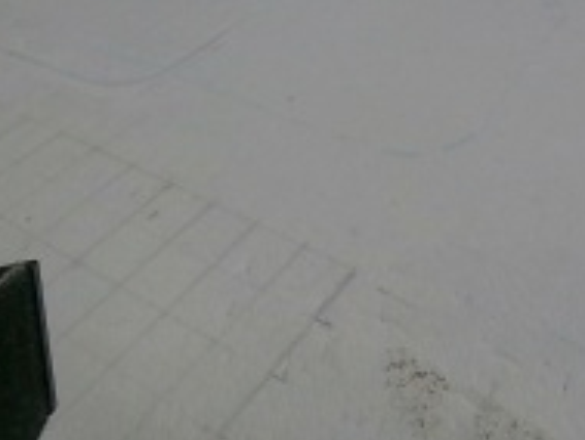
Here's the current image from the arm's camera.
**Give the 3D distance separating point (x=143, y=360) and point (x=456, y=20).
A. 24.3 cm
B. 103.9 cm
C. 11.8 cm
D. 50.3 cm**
A

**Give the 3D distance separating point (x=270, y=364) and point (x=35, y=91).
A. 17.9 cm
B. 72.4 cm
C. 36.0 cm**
A

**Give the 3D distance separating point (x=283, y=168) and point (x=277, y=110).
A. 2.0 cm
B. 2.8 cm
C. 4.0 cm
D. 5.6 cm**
C

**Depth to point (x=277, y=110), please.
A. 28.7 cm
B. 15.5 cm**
A

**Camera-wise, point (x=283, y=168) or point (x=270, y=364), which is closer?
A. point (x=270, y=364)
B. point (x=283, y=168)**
A

